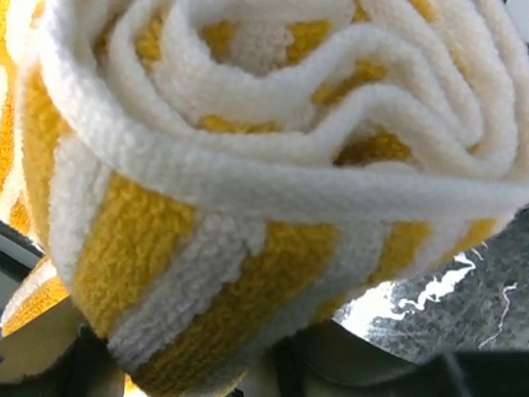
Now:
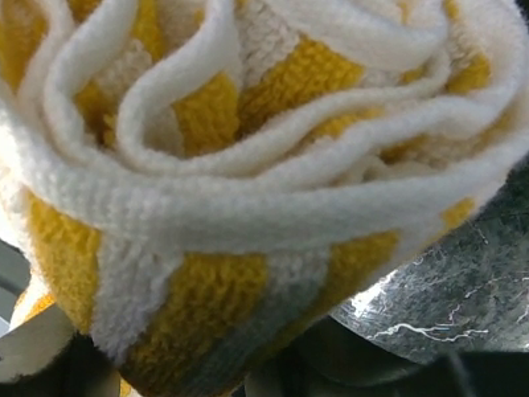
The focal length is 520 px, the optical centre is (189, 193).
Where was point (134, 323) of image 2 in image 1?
moved
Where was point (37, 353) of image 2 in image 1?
on the gripper
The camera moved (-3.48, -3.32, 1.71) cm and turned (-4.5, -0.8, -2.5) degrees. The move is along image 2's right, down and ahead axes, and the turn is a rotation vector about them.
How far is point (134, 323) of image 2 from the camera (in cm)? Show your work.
Same point in image 1: it moved, so can't triangulate
Depth ≈ 7.7 cm
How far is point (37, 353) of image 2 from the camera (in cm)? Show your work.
Same point in image 1: it moves with the camera, so can't triangulate
Depth ≈ 7.7 cm
